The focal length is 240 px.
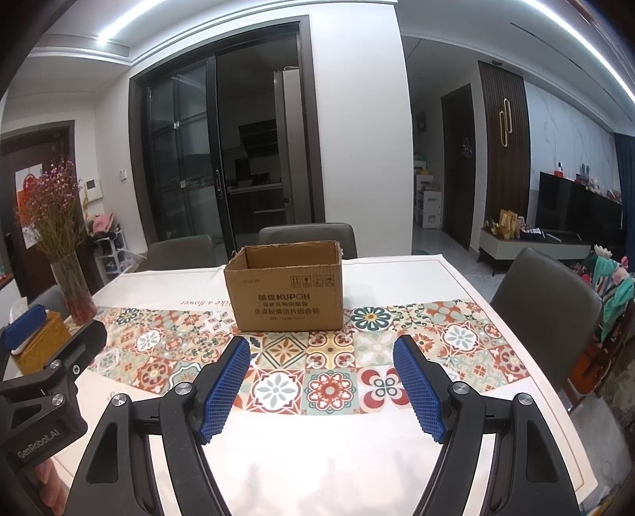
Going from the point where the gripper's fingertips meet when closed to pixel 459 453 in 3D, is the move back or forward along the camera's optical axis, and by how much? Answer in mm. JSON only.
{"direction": "back", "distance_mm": 83}

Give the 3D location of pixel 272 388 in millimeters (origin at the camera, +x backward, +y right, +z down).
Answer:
(-373, -82, 192)

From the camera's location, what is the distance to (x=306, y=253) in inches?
22.73

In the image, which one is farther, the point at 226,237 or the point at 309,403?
the point at 226,237

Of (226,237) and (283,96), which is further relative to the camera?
(226,237)

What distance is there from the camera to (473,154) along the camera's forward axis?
7.232 ft

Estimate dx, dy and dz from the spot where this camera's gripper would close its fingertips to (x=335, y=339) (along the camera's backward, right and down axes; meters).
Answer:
(-0.347, 0.027, 0.096)

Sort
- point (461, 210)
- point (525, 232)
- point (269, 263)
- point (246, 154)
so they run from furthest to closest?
point (246, 154) > point (461, 210) > point (525, 232) > point (269, 263)

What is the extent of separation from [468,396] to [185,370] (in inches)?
19.33

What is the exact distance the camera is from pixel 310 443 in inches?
10.98

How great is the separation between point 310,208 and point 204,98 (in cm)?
120.0

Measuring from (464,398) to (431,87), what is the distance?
411.3cm

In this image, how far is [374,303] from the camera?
58.6cm

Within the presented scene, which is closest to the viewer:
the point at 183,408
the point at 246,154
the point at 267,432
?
the point at 183,408

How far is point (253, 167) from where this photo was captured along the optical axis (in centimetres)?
353.9

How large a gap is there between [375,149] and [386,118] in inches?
8.54

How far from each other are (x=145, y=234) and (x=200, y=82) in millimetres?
1320

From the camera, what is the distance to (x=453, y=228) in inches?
119.32

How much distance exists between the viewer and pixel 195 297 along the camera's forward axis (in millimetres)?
675

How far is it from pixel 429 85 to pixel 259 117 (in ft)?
8.56

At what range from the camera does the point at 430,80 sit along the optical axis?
2.46m

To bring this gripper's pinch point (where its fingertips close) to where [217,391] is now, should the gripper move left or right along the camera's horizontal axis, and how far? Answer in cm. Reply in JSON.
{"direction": "left", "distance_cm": 4.0}

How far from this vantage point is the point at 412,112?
10.999 feet

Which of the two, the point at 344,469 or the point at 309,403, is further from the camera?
the point at 309,403

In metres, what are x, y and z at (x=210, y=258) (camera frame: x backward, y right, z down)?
(-0.890, -0.434, -0.060)

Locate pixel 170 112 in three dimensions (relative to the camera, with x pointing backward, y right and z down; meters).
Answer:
(-1.339, -1.191, -1.265)

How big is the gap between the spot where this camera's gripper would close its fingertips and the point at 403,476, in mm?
257
